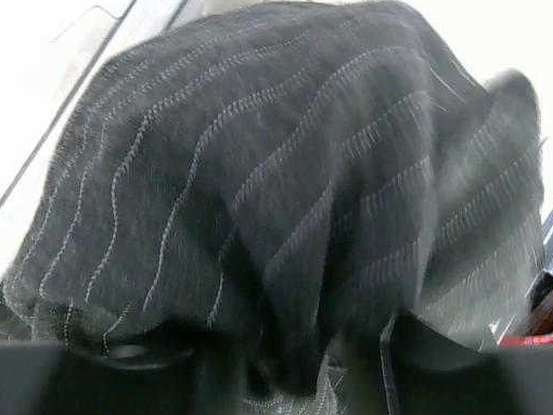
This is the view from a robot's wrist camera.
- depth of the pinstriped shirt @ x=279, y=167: 3.9 inches
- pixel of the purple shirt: not found
